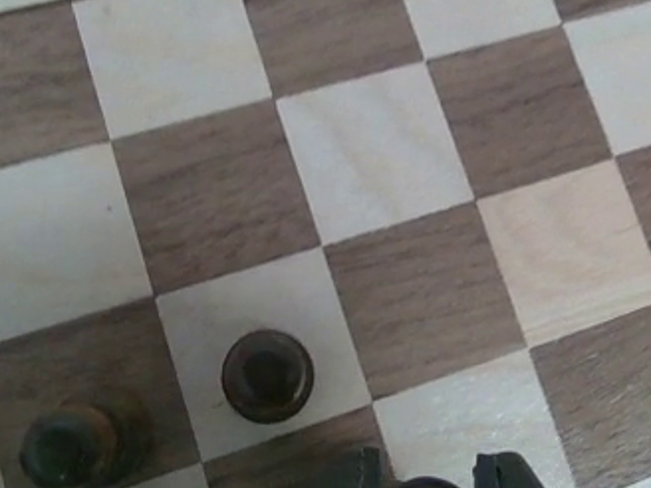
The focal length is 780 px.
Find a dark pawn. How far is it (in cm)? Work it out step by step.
Location: (92, 441)
Edges: (73, 399), (98, 486)
Size in the image = sqrt((98 - 73)**2 + (486 - 399)**2) = 91 px
Actual size ~ 1.3 cm
Depth = focal length * actual size / size in the image = 780 * 1.3 / 91 = 11.1 cm
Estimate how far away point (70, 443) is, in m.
0.105
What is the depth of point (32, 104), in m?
0.139
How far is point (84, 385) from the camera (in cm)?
13.1
